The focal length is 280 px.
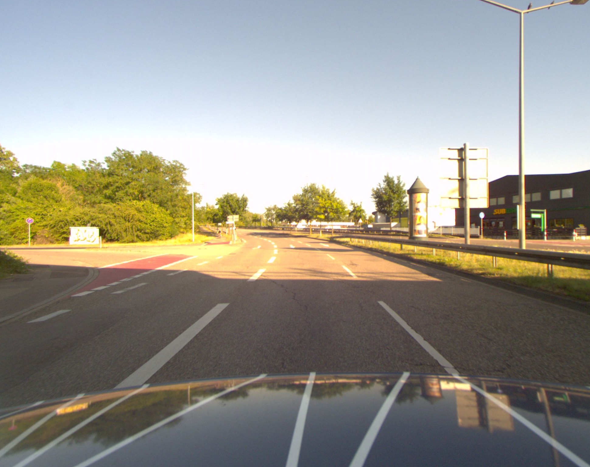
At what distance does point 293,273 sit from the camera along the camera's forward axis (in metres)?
10.9

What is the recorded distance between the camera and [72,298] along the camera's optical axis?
792 centimetres

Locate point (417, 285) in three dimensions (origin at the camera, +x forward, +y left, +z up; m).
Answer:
(7.57, -3.47, -1.46)

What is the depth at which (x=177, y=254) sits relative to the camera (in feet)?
68.7

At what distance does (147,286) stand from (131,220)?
32.1 metres

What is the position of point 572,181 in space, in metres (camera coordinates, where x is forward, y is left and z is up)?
(28.80, -30.91, 5.79)

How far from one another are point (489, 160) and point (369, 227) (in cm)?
4398

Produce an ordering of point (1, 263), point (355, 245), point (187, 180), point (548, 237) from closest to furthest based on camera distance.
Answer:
point (1, 263) < point (355, 245) < point (548, 237) < point (187, 180)

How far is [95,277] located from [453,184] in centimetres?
1639

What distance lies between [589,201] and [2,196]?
6753cm

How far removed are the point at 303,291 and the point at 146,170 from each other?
164 ft

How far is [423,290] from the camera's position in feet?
23.0

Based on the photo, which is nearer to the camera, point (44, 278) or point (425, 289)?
point (425, 289)

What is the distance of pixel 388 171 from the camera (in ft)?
143

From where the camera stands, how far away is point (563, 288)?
544cm

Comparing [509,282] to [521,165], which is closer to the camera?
[509,282]

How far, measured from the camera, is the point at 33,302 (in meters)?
7.54

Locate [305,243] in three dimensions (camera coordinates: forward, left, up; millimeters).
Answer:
(30960, -1331, -1129)

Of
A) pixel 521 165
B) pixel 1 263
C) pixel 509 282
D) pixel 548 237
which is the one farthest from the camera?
pixel 548 237

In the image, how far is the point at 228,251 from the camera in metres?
23.2

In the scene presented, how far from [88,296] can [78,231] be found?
32861mm

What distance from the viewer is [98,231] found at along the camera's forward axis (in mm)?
35311

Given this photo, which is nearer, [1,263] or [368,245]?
[1,263]
